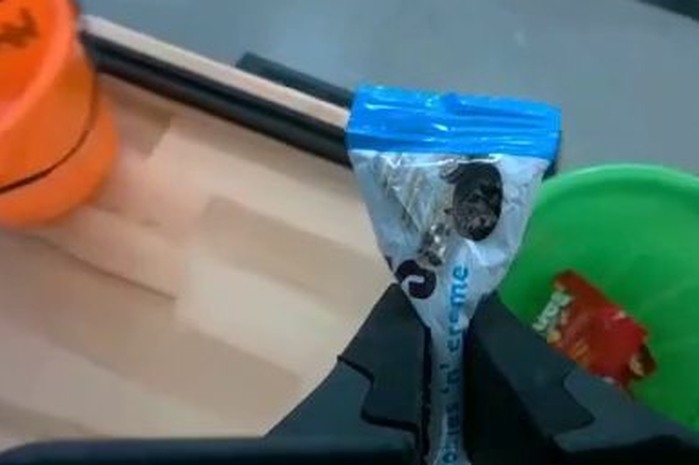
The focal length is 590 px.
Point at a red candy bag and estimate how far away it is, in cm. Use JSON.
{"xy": [585, 324], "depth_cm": 32.4}
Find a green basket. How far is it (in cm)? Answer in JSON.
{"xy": [669, 236], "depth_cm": 29.6}
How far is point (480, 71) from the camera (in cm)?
142.9
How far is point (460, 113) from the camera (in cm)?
9.4
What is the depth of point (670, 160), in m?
1.352
